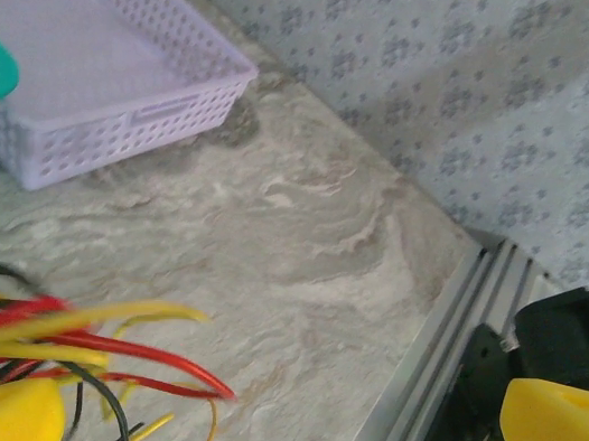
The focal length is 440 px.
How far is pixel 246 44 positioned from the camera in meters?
0.67

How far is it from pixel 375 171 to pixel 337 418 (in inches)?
14.01

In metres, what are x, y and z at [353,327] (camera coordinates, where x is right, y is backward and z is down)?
(0.056, -0.416, 0.102)

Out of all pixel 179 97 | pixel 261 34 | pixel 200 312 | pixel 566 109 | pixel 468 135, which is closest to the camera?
pixel 200 312

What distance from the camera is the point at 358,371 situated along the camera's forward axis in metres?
0.39

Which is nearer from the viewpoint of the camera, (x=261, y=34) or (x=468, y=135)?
(x=468, y=135)

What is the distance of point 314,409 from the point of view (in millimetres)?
343

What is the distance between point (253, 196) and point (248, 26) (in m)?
0.44

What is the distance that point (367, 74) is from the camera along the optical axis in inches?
27.22

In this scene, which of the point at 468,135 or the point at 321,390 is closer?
the point at 321,390

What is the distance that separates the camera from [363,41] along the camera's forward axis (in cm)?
67.5

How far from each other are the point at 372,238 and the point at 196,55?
290mm

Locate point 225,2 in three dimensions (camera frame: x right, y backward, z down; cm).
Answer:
(-12.2, -77.9, -38.2)

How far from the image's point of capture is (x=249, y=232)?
0.43m

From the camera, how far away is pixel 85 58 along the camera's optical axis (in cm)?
47.5

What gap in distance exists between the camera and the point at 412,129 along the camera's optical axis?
686 millimetres

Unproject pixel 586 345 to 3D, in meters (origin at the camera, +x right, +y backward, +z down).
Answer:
(0.210, -0.319, 0.090)

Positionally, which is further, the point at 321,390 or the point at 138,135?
the point at 138,135

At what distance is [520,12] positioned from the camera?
0.56 m

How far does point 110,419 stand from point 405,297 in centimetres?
31.9

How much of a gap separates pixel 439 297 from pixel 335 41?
0.43 meters

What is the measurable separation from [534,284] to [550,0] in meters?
0.36

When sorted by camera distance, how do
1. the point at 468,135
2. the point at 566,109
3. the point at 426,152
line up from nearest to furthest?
the point at 566,109
the point at 468,135
the point at 426,152
